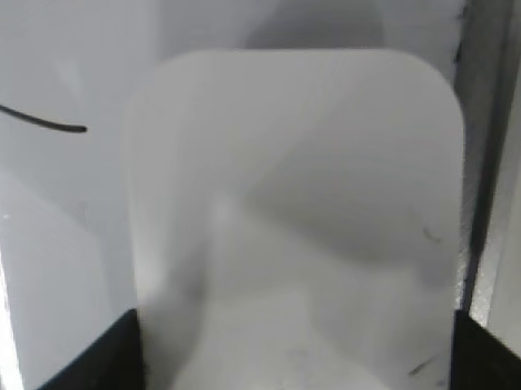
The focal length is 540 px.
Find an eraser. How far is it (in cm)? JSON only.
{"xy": [297, 229], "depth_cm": 9.9}
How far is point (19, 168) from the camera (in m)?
0.144
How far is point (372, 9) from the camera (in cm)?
12.5
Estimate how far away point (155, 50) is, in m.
0.130
